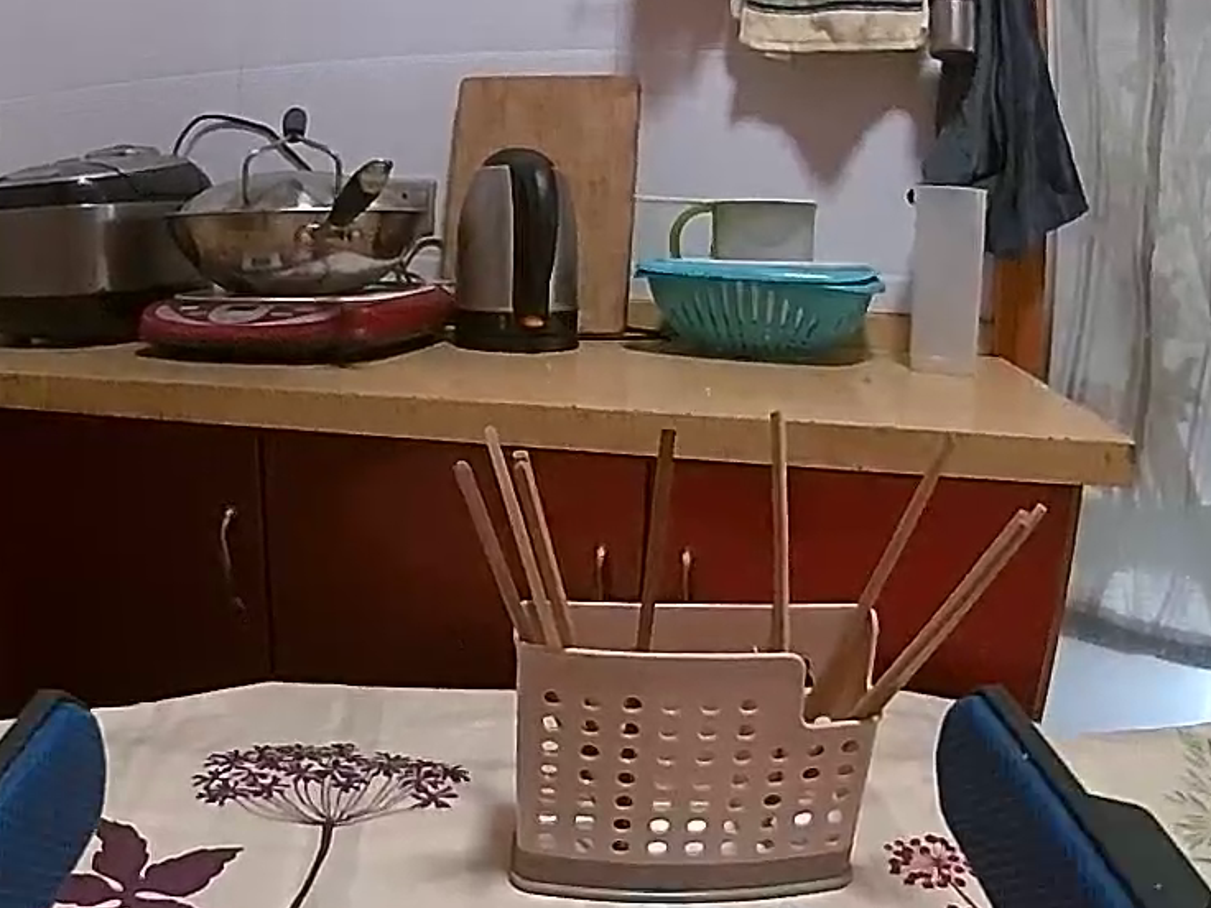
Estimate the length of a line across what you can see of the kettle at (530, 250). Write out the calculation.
Real size ≈ 13.9 cm
Endpoints: (456, 250), (576, 250)
Apparent size = 576 - 456 = 120 px
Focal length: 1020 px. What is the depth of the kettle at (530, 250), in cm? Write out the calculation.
Depth = focal length × real size / apparent size = 1020 × 13.9 / 120 = 118.2 cm
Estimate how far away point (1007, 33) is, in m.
1.104
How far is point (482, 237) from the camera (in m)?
1.143
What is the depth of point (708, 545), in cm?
84.1
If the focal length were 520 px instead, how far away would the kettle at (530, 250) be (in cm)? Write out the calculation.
Depth = focal length × real size / apparent size = 520 × 13.9 / 120 = 60.2 cm
